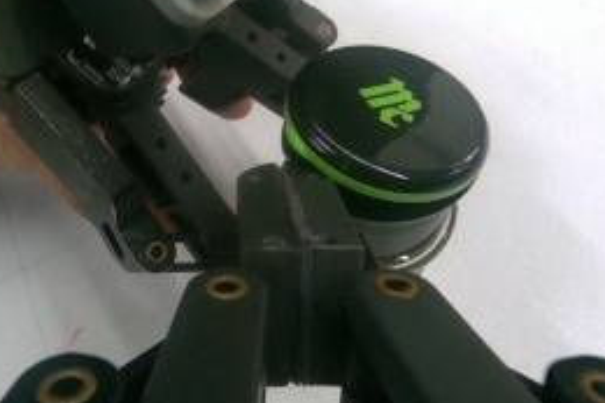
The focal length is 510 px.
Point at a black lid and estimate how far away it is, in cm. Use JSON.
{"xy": [387, 126], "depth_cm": 8.7}
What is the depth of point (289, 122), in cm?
9.3
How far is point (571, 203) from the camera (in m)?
0.202
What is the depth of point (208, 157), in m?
0.236
